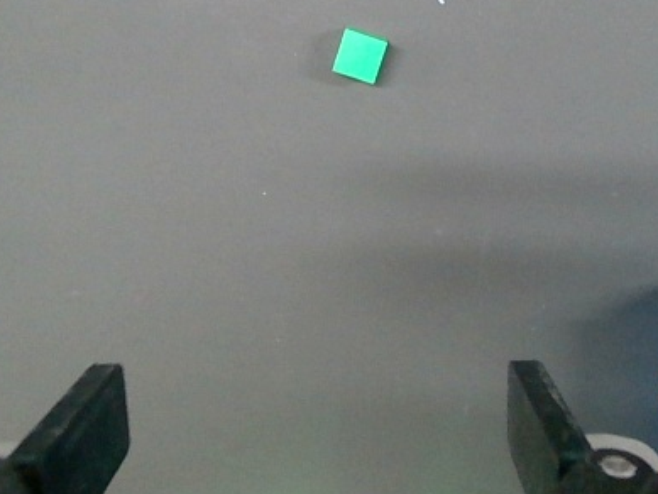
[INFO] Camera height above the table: 558 millimetres
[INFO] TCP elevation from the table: 412 millimetres
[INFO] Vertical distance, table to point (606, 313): 0 millimetres
